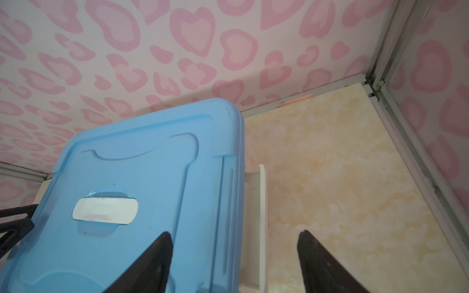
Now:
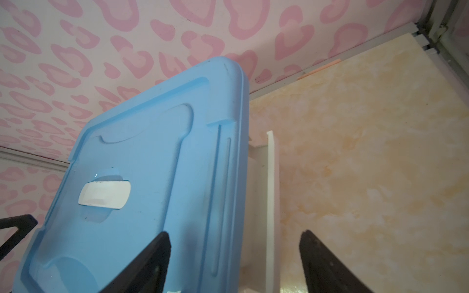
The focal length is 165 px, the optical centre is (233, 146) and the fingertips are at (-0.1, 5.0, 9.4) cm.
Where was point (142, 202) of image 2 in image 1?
[152, 218]
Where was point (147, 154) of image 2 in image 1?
[154, 176]
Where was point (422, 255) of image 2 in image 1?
[365, 255]
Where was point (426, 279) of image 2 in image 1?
[367, 273]
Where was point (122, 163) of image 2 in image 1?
[124, 181]
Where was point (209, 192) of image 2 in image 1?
[218, 212]
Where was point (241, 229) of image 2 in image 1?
[242, 241]
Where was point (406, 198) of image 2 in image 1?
[355, 212]
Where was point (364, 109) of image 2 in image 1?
[327, 139]
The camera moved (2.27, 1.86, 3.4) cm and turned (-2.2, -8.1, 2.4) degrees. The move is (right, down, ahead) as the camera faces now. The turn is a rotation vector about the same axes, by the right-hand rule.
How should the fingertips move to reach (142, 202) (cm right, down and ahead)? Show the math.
Same point in image 1: (152, 218)
Lens distortion: small
Without the rotation = (152, 218) rotated by (2.2, 8.1, -2.4) degrees = (183, 210)
Parallax in x = 183 - 142 = 41 px
Pixels from centre = 183 - 233 = -50 px
Depth = (focal length * move right - pixels from centre * move ahead) / parallax = (165 * 2.27 - (-50) * 3.4) / 41 = (374.55 - (-170)) / 41 = 544.55 / 41 = 13.3 cm
Right of the camera ~ -7.4 cm
Down from the camera ~ 4.2 cm
From the fingertips = (right, down, depth) - fingertips = (-7.4, 4.2, 13.3) - (-0.1, 5.0, 9.4) = (-7.3, -0.8, 3.9) cm
Is that point where the fingertips would close? no
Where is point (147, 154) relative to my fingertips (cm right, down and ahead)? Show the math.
Same point in image 1: (154, 176)
Lens distortion: small
Without the rotation = (154, 176) rotated by (2.2, 8.1, -2.4) degrees = (183, 171)
Parallax in x = 183 - 147 = 36 px
Pixels from centre = 183 - 233 = -50 px
Depth = (focal length * move right - pixels from centre * move ahead) / parallax = (165 * 2.27 - (-50) * 3.4) / 36 = (374.55 - (-170)) / 36 = 544.55 / 36 = 15.1 cm
Right of the camera = (x - centre x) * depth / focal length = (147 - 233) * 15.1 / 165 = -7.9 cm
Down from the camera = (y - centre y) * depth / focal length = (154 - 146) * 15.1 / 165 = 0.7 cm
From the fingertips = (right, down, depth) - fingertips = (-7.9, 0.7, 15.1) - (-0.1, 5.0, 9.4) = (-7.8, -4.3, 5.7) cm
Is that point where the fingertips would close? no
